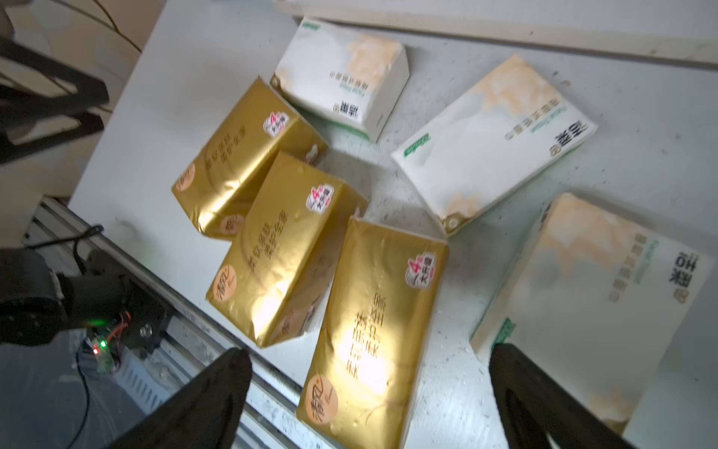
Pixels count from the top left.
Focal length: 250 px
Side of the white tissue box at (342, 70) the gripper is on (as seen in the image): right
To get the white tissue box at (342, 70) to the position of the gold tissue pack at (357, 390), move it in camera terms 1.8 cm right, 26.5 cm down and 8.2 cm back.
